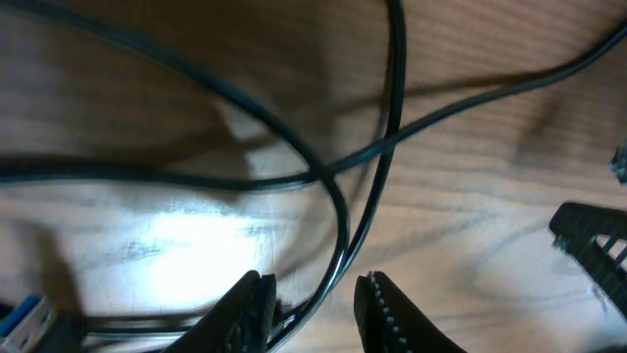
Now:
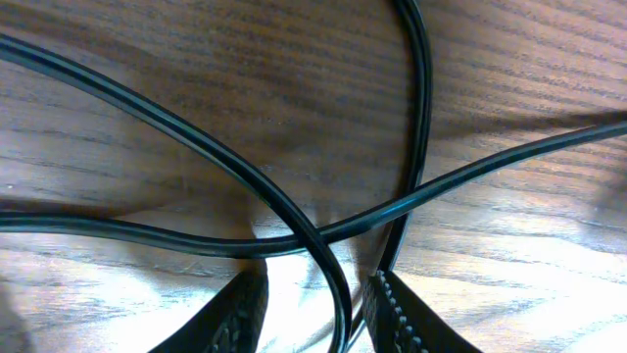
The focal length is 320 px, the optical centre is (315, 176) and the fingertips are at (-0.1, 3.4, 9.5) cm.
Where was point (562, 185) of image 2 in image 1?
[493, 130]
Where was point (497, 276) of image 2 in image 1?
[446, 203]
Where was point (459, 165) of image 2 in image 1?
[421, 115]
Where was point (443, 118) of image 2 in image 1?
[411, 79]
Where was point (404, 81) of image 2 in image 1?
[384, 50]
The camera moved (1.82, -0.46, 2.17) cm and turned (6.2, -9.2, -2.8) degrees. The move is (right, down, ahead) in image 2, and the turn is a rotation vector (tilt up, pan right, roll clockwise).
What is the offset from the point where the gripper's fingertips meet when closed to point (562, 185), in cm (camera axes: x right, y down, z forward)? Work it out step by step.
Match in image 1: (493, 130)
Lens distortion: small, but the parallax is too slight for a reliable depth
Depth by eye ≈ 10.8 cm
Right of the camera ≈ 8.5 cm
Down from the camera ≈ 0.3 cm
From the fingertips = (right, down, depth) − fingertips = (8.5, 0.3, 10.8) − (-0.1, 3.4, 9.5) = (8.6, -3.1, 1.3) cm
Between the fingers? no
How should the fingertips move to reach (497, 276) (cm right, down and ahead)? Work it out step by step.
Match in image 1: (446, 203)
Lens distortion: small
Without the rotation = (446, 203) rotated by (-6.2, 9.2, 2.8) degrees = (511, 251)
Parallax in y = 251 − 276 = -25 px
Pixels from centre = 251 − 176 = 75 px
Depth = (focal length × move down − pixels from centre × move ahead) / parallax = (320 × (-0.46) − 75 × 2.17) / (-25) = (-147.2 − 162.75) / (-25) = -309.95 / (-25) = 12.4 cm
Right of the camera = (x − centre x) × depth / focal length = (497 − 315) × 12.4 / 320 = 7.1 cm
Down from the camera = (y − centre y) × depth / focal length = (276 − 176) × 12.4 / 320 = 3.9 cm
From the fingertips = (right, down, depth) − fingertips = (7.1, 3.9, 12.4) − (-0.1, 3.4, 9.5) = (7.2, 0.5, 2.9) cm
Between the fingers? no
